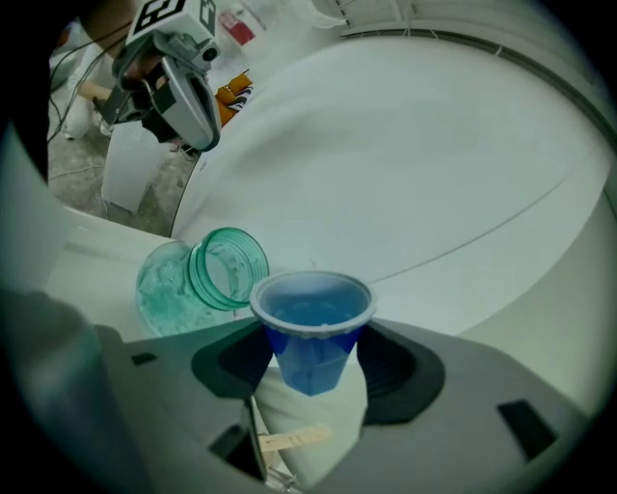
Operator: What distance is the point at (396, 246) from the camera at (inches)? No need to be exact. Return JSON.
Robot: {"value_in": 7}
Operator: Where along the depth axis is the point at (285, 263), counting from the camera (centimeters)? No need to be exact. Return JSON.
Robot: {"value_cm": 24}
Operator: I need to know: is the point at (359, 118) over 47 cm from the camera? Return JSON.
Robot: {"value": false}
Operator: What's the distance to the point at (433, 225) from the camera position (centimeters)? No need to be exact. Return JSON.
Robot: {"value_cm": 15}
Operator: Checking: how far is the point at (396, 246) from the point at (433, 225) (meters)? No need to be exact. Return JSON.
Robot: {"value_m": 0.06}
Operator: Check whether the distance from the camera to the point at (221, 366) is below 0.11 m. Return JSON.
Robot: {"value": true}
